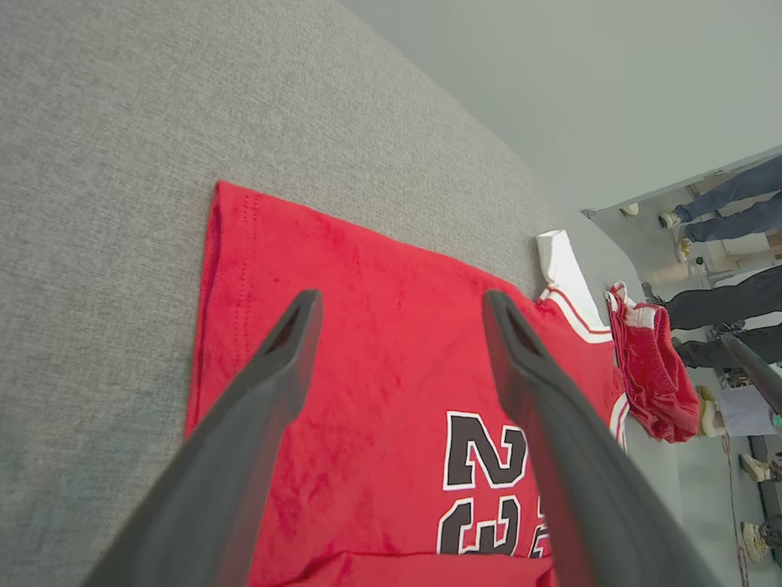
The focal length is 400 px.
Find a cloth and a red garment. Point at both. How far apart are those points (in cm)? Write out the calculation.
Cloth: at (659, 388), depth ~ 40.9 cm
Red garment: at (384, 500), depth ~ 18.6 cm
Gap across the image ~ 28.2 cm
Depth gap = 40.9 - 18.6 = 22.3 cm
Total distance = sqrt(gap across the image**2 + depth gap**2) = sqrt(28.2**2 + 22.3**2) = 36.0 cm
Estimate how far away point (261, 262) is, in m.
0.171
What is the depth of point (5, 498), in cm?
10.8
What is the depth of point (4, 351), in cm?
11.4
